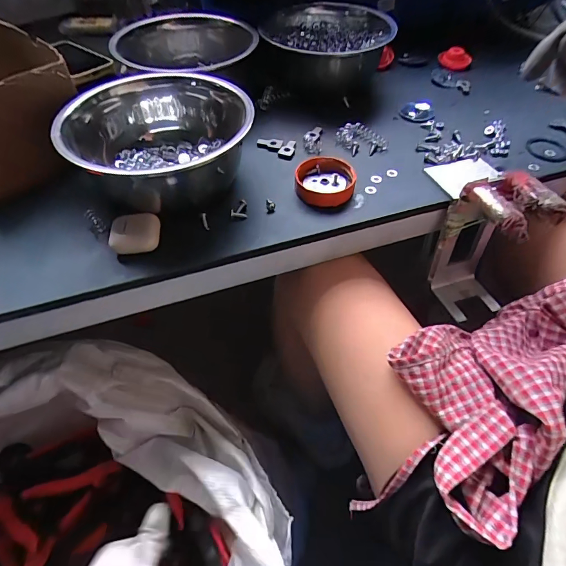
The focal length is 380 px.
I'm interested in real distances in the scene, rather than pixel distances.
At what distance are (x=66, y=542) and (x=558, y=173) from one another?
0.779 m

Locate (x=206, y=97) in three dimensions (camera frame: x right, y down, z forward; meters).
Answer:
(-0.090, -0.219, 0.452)

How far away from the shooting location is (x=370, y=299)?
41.1 centimetres

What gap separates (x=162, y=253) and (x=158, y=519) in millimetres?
257

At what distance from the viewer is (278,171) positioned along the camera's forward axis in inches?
17.63

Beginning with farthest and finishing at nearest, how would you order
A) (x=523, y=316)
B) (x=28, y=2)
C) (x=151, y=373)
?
(x=28, y=2)
(x=151, y=373)
(x=523, y=316)

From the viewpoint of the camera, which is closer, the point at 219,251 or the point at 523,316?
the point at 219,251

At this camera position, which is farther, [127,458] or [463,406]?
[127,458]

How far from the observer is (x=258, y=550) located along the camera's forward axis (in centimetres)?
35.2

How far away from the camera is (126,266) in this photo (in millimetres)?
350

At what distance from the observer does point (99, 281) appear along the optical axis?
34.1 centimetres

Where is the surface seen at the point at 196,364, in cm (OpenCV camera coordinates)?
(-17.0, 16.0, 75.3)

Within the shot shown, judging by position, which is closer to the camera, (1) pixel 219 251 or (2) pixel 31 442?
(1) pixel 219 251

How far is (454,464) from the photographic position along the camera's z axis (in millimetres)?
308

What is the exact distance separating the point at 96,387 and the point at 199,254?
18.9 cm

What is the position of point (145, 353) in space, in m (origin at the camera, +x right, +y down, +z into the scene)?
(-0.170, 0.087, 0.473)

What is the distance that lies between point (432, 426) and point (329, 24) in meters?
0.613

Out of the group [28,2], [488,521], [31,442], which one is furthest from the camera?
[28,2]

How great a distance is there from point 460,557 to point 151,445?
0.350 meters

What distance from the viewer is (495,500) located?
31.0 centimetres

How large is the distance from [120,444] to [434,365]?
0.381 m

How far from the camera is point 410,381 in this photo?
0.343 meters

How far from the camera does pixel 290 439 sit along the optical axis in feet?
2.502
